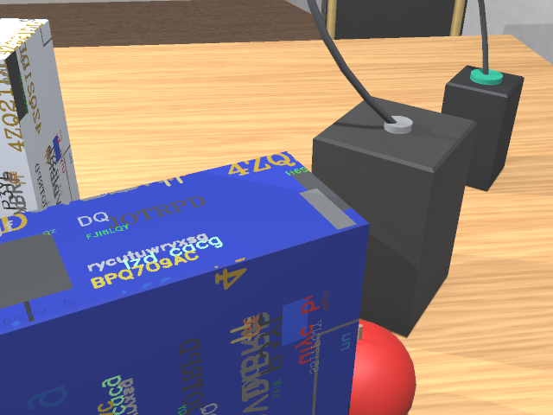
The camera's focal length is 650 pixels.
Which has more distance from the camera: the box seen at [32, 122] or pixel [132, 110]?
pixel [132, 110]
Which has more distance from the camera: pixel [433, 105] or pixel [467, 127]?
pixel [433, 105]
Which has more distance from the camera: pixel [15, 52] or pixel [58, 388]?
pixel [15, 52]
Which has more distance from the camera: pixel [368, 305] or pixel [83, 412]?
pixel [368, 305]
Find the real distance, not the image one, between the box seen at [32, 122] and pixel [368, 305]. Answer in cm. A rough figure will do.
28
